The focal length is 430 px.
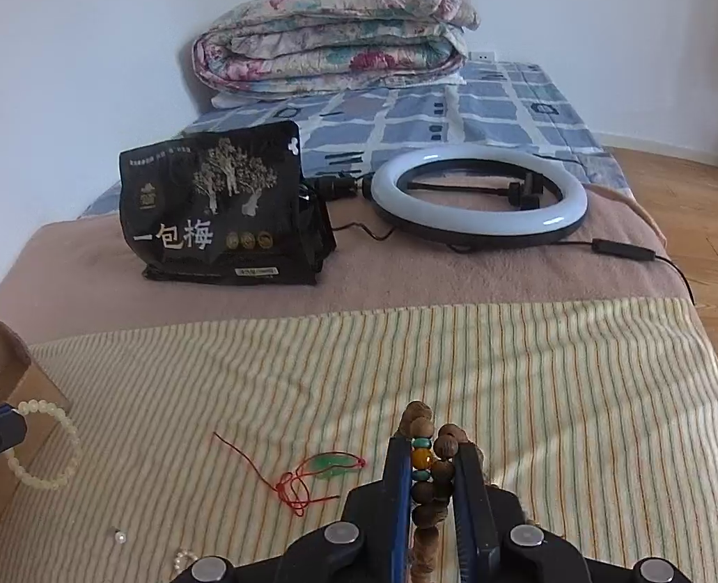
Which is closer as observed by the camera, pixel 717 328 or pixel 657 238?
pixel 657 238

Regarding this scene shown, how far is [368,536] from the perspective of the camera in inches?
2.87

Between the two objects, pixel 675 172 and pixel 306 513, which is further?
pixel 675 172

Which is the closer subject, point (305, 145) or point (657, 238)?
point (657, 238)

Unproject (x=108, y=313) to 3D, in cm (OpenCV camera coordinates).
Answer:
(-28.9, 1.7, 43.3)

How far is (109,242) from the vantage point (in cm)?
56.8

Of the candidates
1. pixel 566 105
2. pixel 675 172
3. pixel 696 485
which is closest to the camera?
pixel 696 485

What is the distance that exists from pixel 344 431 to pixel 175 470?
130 mm

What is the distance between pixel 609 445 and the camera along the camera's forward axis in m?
0.23

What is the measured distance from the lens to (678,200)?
107.6cm

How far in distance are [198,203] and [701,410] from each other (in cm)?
47.9

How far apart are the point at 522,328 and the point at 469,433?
10.5cm

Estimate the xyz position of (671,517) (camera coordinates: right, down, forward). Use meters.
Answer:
(0.188, 0.136, 0.183)

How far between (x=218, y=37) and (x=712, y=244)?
1.46 metres

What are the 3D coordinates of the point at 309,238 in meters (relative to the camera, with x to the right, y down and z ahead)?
(-0.046, -0.048, 0.389)

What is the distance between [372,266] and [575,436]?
0.809 ft

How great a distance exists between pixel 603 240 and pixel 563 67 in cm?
125.4

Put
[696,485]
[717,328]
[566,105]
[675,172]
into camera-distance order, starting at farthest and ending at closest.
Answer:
1. [675,172]
2. [566,105]
3. [717,328]
4. [696,485]

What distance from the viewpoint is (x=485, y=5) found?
1192mm

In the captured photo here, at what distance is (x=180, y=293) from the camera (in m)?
0.43

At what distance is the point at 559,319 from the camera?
0.32m

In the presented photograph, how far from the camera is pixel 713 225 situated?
37.76 inches

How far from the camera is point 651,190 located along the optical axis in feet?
3.70
